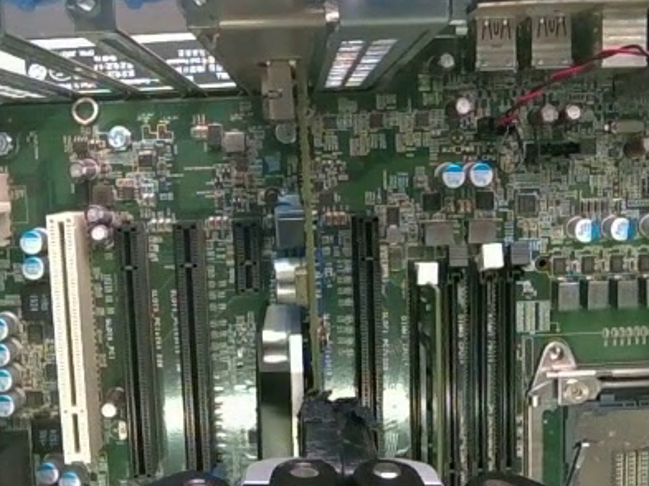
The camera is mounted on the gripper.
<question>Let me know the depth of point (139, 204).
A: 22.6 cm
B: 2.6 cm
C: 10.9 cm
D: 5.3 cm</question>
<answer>A</answer>
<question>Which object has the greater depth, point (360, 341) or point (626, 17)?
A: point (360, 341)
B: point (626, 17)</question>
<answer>A</answer>
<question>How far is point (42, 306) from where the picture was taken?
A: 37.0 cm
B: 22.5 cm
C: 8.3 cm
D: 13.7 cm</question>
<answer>B</answer>
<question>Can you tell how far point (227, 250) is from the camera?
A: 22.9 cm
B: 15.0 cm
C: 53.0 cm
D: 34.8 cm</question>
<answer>A</answer>
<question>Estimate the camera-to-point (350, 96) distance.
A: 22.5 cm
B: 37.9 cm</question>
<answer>A</answer>
